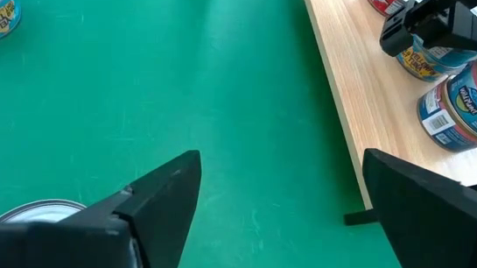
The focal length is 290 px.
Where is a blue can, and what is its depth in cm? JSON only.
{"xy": [449, 132], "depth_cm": 30.6}
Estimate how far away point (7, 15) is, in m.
0.265
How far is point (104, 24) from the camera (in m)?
0.315
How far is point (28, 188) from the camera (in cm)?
22.3
